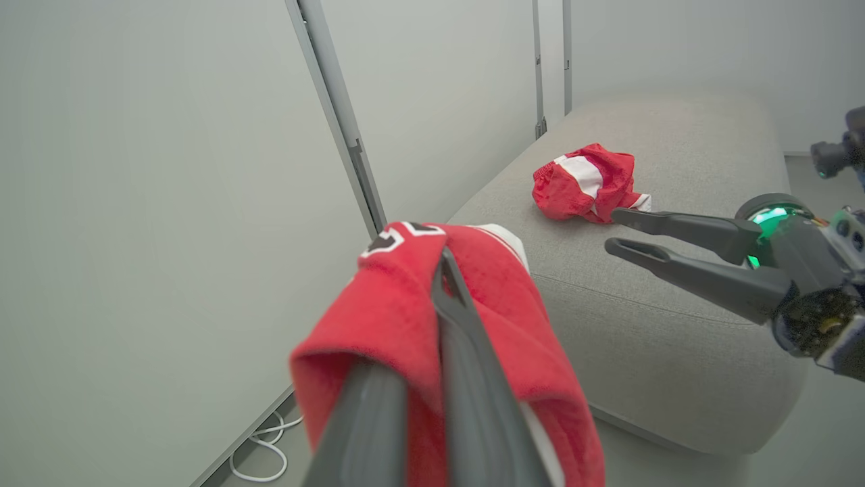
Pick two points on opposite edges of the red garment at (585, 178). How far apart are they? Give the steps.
True span ≈ 11.9 cm
Opposite edges: (577, 150), (600, 222)
Span in the image = sqrt((600 - 577)^2 + (222 - 150)^2) = 76 px
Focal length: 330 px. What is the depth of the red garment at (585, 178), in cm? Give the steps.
Distance from the camera = focal length * true span / span in the image = 330 * 11.9 / 76 = 51.7 cm
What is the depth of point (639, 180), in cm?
59.6
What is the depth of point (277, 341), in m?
0.706
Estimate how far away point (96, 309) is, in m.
0.463
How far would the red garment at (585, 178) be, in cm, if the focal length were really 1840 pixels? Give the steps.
Distance from the camera = focal length * true span / span in the image = 1840 * 11.9 / 76 = 288.1 cm
